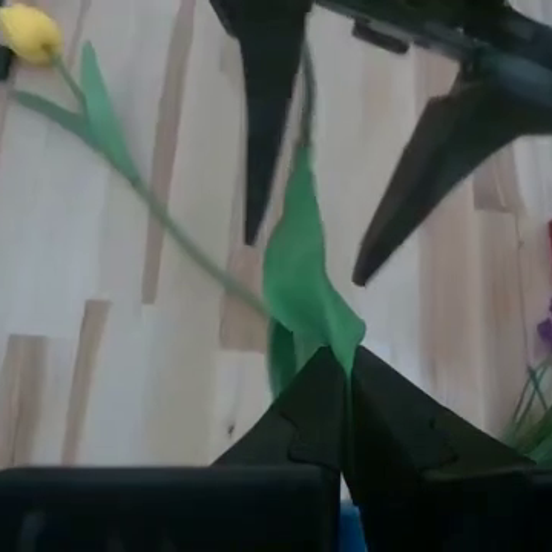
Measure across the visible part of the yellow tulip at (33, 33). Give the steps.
Actual size ≈ 3.8 cm
Endpoints: (3, 33), (60, 33)
Size in pixels = 60 - 3 = 57 px
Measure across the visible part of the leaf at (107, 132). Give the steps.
Actual size ≈ 8.6 cm
Endpoints: (81, 60), (123, 174)
Size in pixels = √((123 - 81)² + (174 - 60)²) = 121 px
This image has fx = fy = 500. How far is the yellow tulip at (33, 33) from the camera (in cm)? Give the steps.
Depth = focal length · actual size / size in pixels = 500 · 3.8 / 57 = 33.3 cm
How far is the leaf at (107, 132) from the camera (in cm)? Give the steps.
Depth = focal length · actual size / size in pixels = 500 · 8.6 / 121 = 35.5 cm
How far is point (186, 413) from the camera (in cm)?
30.8
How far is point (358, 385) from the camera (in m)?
0.086
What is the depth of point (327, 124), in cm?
37.4
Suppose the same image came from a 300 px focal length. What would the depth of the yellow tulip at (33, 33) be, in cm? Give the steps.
Depth = focal length · actual size / size in pixels = 300 · 3.8 / 57 = 20.0 cm
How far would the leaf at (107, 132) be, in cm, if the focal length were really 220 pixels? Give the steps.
Depth = focal length · actual size / size in pixels = 220 · 8.6 / 121 = 15.6 cm
